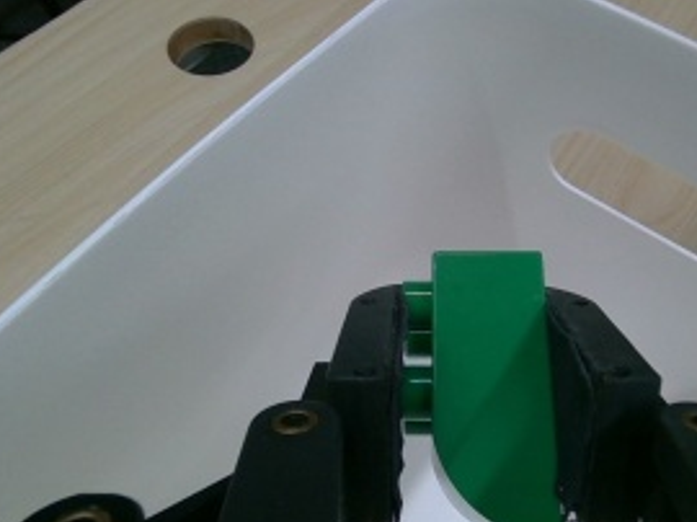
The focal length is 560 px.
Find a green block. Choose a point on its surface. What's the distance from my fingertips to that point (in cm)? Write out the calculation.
Where the fingertips would meet: pixel (470, 344), depth ~ 11.4 cm
Green block: pixel (494, 386), depth ~ 9.5 cm
Ahead = object depth - fingertip depth = 9.5 - 11.4 = -1.9 cm
Right of the fingertips ~ 0.2 cm
Down from the fingertips ~ 0.6 cm
Total distance = sqrt(ahead**2 + right**2 + down**2) = sqrt((-1.9)**2 + 0.2**2 + 0.6**2) = 2.0 cm
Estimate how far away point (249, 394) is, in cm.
18.4
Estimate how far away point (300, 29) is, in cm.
33.7
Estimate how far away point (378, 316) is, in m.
0.10
